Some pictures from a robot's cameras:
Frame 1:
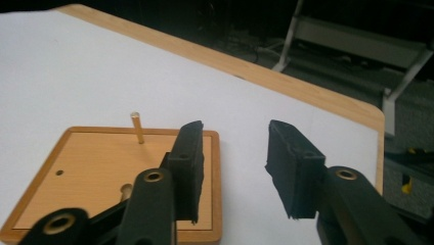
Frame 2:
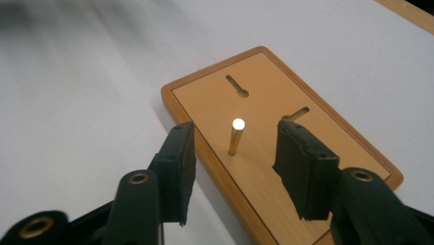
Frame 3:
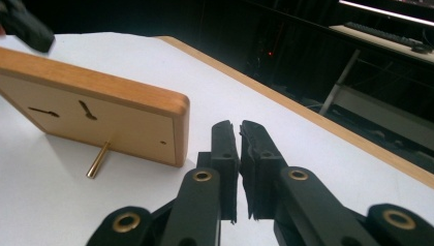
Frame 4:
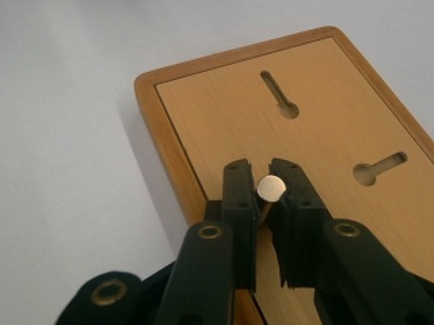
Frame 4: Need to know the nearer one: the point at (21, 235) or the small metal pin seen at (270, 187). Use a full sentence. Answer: When the point at (21, 235) and the small metal pin seen at (270, 187) are compared by distance to the camera, the closer is the small metal pin seen at (270, 187).
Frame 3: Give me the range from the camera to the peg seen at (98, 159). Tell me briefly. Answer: The depth of the peg seen at (98, 159) is 23.8 centimeters.
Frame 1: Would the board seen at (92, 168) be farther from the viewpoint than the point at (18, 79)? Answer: No.
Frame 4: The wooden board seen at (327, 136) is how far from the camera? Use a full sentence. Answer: The estimated depth of the wooden board seen at (327, 136) from the camera is 13.4 centimeters.
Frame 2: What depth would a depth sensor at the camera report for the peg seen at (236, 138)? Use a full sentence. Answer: The distance from the camera to the peg seen at (236, 138) is 14.8 centimeters.
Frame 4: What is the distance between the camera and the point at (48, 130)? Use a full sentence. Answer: From the lens, the point at (48, 130) is about 14.5 centimeters away.
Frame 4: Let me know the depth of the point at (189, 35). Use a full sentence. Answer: The point at (189, 35) lies at roughly 18.1 centimeters from the camera.
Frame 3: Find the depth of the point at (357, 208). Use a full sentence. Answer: Measured from the camera, the point at (357, 208) is 27.5 centimeters away.
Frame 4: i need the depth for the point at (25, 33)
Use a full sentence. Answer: Relative to the camera, the point at (25, 33) sits at a depth of 16.9 centimeters.
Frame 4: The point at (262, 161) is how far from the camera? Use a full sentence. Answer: The z-distance from the camera to the point at (262, 161) is 11.2 centimeters.
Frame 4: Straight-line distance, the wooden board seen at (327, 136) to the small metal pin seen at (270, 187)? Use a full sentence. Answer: The small metal pin seen at (270, 187) lies at a distance from the wooden board seen at (327, 136) of about 6.7 centimeters.
